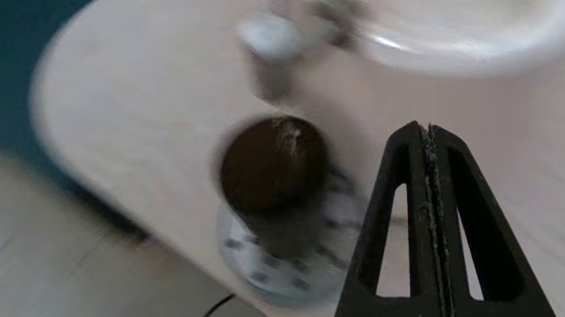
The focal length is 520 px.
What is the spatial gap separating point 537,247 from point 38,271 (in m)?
1.218

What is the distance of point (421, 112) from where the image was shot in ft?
1.691

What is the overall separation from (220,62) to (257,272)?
25.9 cm

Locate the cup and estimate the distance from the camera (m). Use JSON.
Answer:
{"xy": [272, 166], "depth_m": 0.330}

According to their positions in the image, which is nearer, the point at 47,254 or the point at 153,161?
the point at 153,161

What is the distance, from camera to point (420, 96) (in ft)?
1.725

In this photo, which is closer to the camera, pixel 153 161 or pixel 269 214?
pixel 269 214

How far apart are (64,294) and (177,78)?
2.995 feet

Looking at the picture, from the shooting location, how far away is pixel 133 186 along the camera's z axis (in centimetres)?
52.8

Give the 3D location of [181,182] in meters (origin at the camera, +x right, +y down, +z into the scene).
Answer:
(-0.094, 0.024, 0.521)

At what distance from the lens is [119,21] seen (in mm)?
630

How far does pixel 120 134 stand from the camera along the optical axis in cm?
55.8

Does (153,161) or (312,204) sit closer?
(312,204)

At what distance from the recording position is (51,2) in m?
1.063

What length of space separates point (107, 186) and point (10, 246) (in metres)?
0.994

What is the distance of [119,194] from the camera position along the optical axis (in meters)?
0.527

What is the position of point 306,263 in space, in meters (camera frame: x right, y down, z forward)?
(0.020, 0.084, 0.414)

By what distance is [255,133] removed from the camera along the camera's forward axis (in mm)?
345
